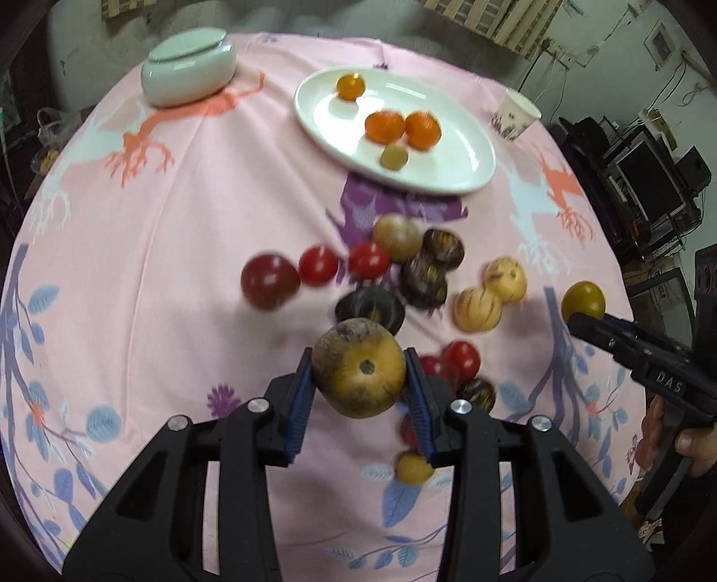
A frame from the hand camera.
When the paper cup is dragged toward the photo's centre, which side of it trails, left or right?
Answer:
Right
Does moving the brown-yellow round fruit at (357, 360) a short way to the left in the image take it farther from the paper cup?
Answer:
Yes
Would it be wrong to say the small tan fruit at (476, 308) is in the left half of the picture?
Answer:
Yes
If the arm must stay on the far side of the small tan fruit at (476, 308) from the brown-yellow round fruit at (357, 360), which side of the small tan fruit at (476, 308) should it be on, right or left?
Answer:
Right
